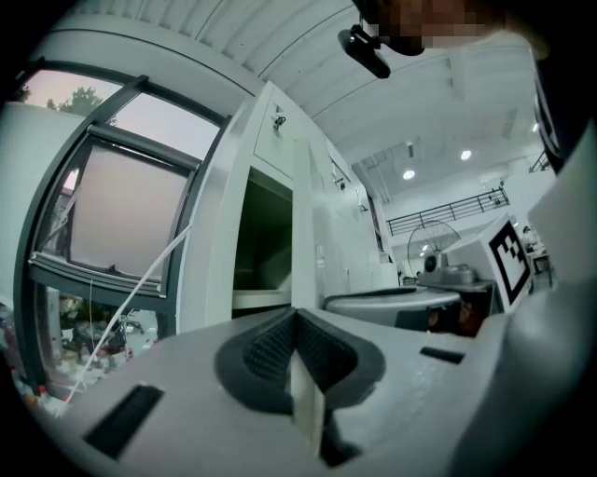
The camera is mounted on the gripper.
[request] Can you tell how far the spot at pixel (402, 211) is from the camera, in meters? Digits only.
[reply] 5.275
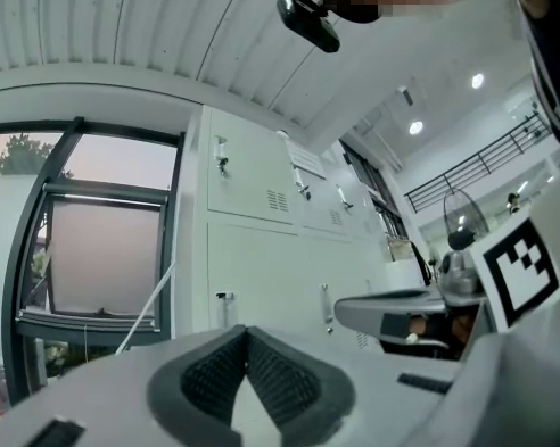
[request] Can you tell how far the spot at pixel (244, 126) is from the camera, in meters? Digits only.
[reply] 0.585
